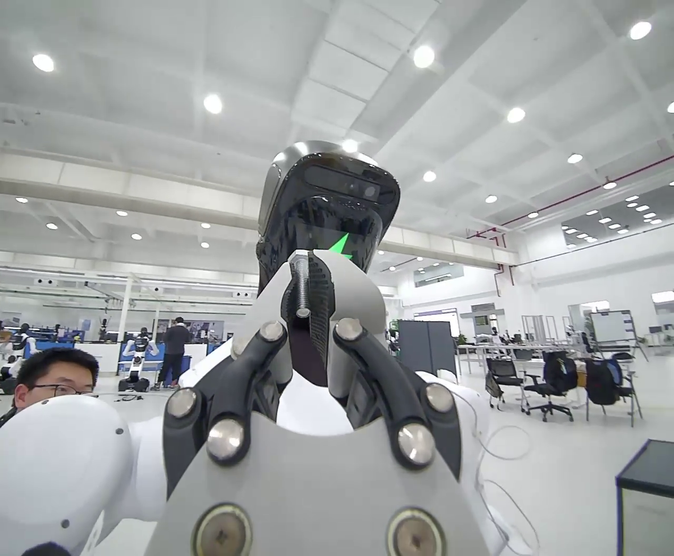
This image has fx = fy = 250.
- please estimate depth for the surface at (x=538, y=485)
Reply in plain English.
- Somewhere near 158cm.
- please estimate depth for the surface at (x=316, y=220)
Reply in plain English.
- Somewhere near 29cm.
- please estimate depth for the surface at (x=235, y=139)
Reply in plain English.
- Somewhere near 390cm.
